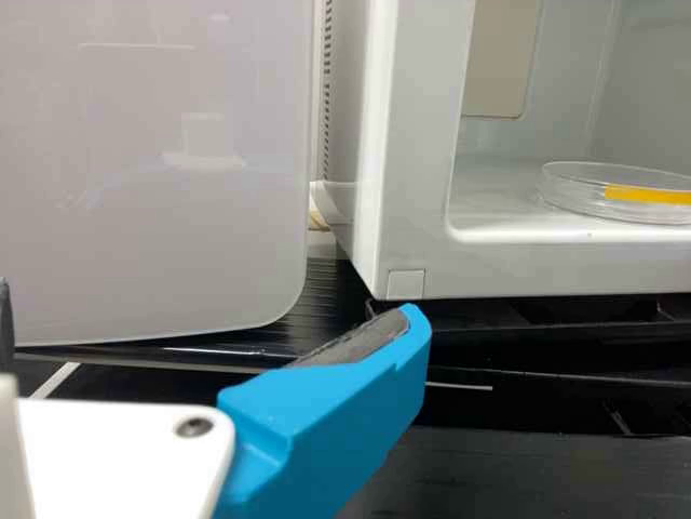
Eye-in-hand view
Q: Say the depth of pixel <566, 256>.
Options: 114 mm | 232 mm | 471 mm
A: 232 mm
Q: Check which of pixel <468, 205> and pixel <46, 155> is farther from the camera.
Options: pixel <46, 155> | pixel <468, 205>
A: pixel <468, 205>
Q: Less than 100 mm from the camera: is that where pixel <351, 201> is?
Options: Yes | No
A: No
